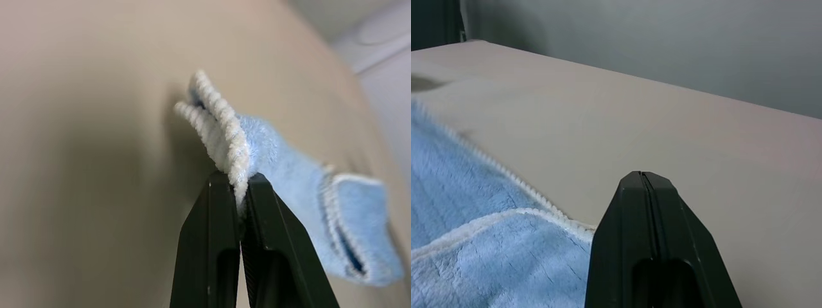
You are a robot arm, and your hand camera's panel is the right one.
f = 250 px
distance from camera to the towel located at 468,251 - 14.3 cm
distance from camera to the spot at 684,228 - 6.5 cm
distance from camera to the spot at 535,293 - 12.7 cm
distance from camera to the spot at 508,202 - 18.1 cm
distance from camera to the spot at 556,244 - 14.6 cm
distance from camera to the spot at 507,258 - 13.7 cm
